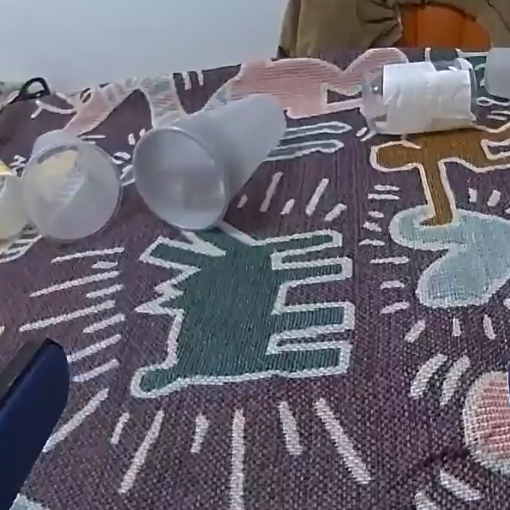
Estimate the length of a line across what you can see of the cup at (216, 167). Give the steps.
Physical span ≈ 7.1 cm
Opposite edges: (196, 113), (229, 201)
Apparent span = √((229 - 196)² + (201 - 113)²) = 94 px
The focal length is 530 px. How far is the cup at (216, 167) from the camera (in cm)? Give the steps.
Depth = focal length · physical span / apparent span = 530 · 7.1 / 94 = 40.0 cm
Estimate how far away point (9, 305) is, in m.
0.358
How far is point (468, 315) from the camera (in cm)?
28.5
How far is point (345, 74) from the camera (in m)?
0.604
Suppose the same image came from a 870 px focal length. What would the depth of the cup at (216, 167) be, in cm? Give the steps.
Depth = focal length · physical span / apparent span = 870 · 7.1 / 94 = 65.7 cm
